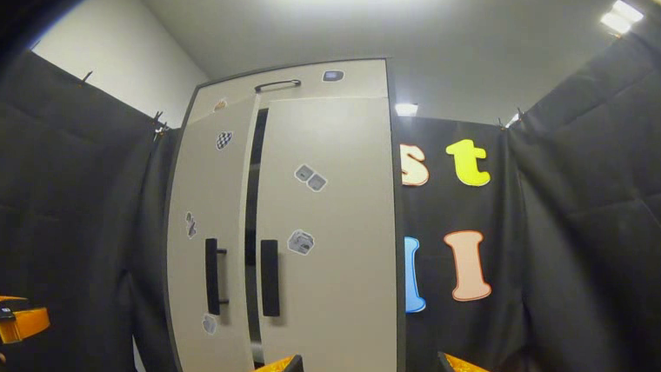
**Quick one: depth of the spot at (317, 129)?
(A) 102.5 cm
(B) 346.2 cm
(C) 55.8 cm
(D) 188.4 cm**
C

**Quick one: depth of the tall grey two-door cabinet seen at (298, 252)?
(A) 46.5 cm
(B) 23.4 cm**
A

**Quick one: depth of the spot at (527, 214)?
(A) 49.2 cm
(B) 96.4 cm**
B

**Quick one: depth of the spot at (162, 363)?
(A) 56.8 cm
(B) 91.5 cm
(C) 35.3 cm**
B

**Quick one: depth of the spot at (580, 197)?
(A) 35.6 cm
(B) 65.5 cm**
B

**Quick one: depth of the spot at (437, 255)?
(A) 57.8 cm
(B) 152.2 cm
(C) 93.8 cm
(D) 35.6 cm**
C

